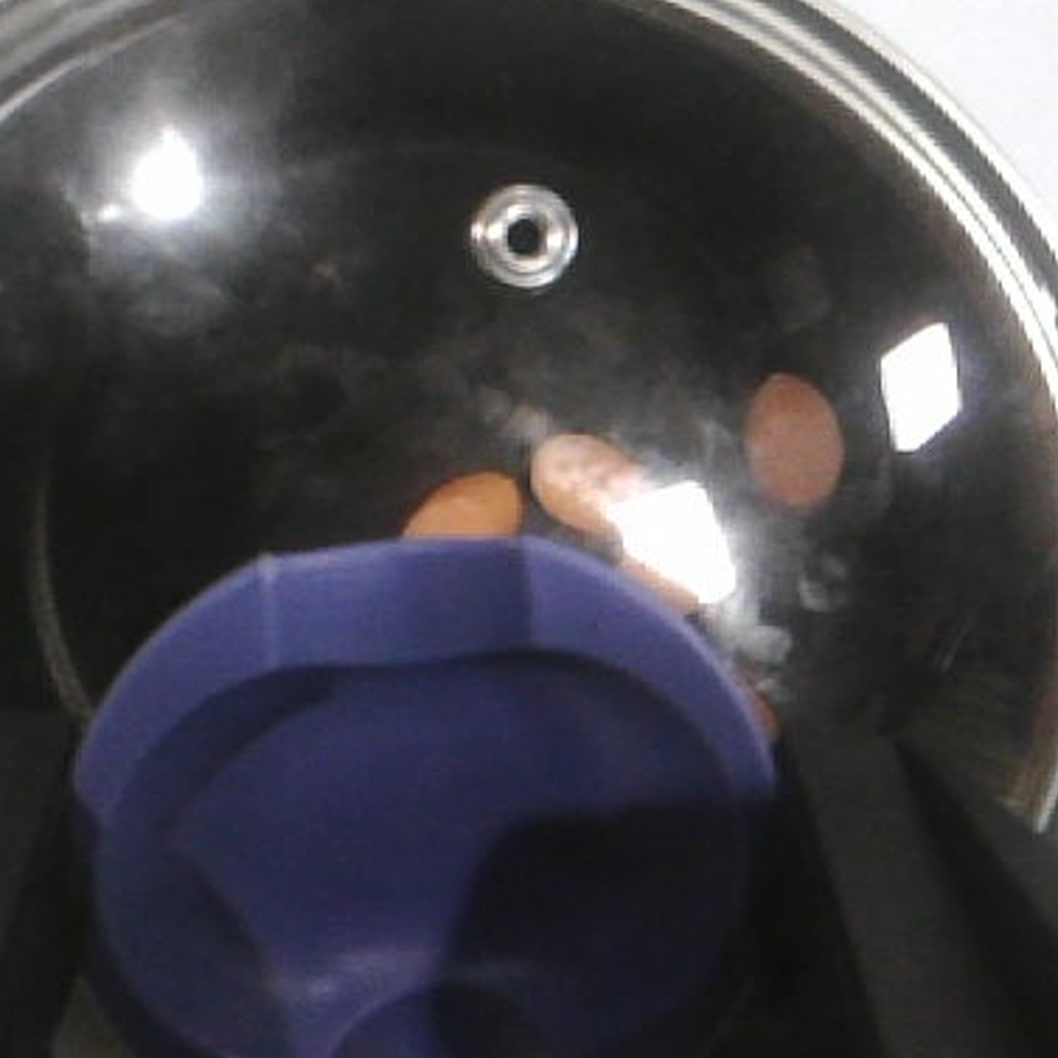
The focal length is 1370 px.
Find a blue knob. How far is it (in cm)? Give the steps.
Position in the image: (427, 795)
Endpoints: (90, 868), (760, 825)
Apparent size = √((760 - 90)² + (868 - 825)²) = 671 px
Actual size ≈ 4.8 cm
Depth = focal length × actual size / apparent size = 1370 × 4.8 / 671 = 9.8 cm
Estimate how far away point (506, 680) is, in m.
0.098
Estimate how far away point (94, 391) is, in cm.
25.0
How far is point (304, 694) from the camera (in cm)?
9.7
